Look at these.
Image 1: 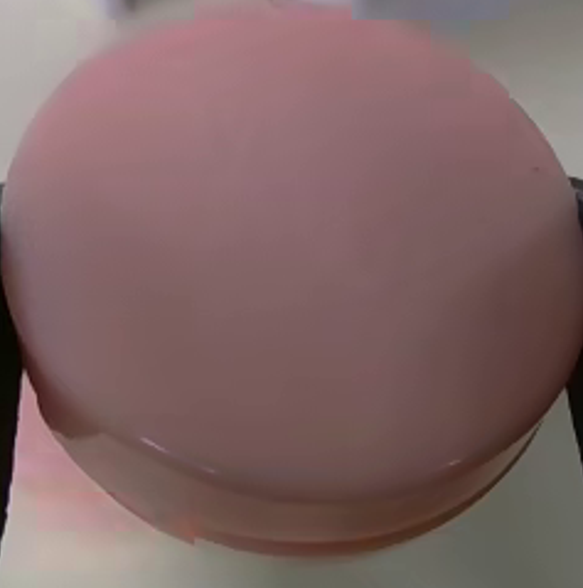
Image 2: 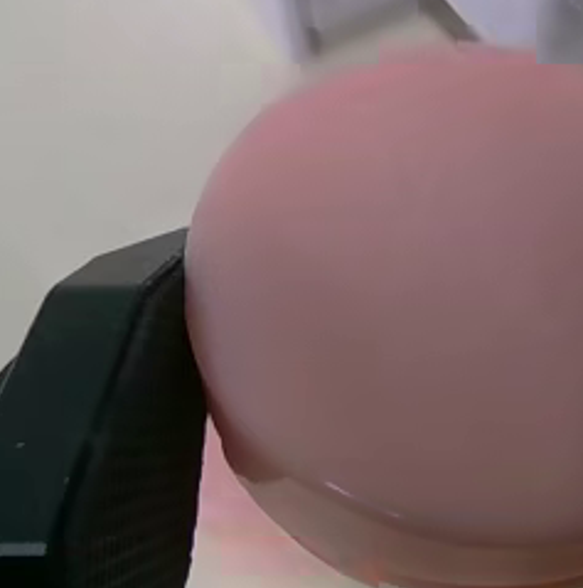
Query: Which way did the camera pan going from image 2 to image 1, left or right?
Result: Right
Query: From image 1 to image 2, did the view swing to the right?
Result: No
